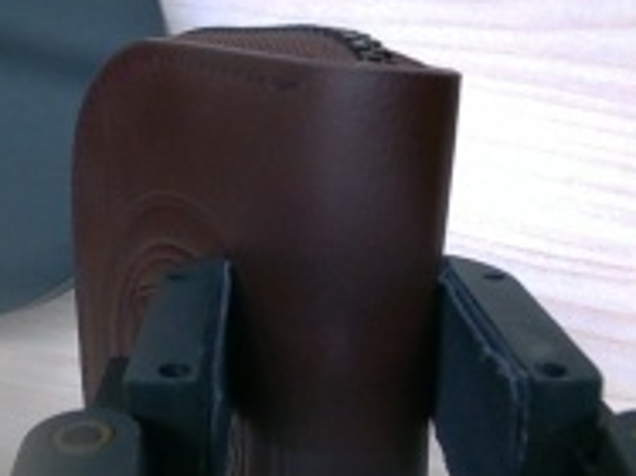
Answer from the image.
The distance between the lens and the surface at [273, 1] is 25 centimetres.
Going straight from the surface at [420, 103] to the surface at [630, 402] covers 20 centimetres.
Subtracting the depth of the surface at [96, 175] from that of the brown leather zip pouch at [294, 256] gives -5 centimetres.
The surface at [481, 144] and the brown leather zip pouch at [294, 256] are 17 centimetres apart.
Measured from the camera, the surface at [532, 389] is 8 centimetres away.
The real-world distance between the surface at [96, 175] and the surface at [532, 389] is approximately 10 centimetres.
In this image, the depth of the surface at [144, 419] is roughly 7 centimetres.
